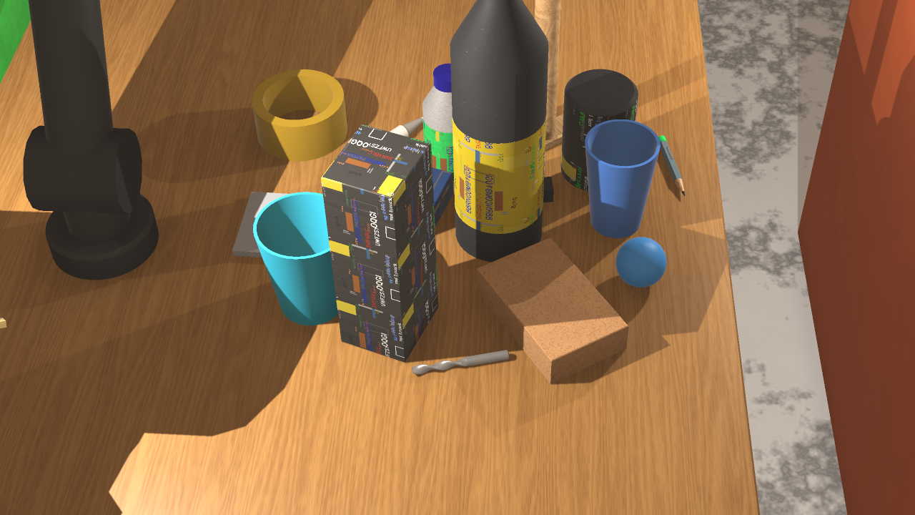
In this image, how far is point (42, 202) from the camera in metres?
1.255

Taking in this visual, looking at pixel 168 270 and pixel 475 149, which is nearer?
pixel 475 149

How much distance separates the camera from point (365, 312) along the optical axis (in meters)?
1.202

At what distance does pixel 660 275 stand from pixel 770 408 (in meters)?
0.783

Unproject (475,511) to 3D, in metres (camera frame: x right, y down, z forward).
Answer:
(0.015, 0.214, 1.114)

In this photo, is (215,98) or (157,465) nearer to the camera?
(157,465)

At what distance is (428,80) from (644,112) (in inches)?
9.84

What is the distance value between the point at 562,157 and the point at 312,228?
11.32 inches

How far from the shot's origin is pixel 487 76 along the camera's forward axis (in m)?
1.155

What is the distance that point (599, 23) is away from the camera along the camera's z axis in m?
1.596

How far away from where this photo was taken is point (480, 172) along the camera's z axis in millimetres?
1238

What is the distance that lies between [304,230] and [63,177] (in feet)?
0.752

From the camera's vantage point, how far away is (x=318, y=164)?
1.427 meters

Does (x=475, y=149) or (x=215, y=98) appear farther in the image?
(x=215, y=98)

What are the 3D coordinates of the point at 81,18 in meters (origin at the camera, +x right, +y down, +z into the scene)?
(-0.338, -0.215, 1.189)

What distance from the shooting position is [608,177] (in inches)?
50.10

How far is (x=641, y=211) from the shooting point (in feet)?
4.341
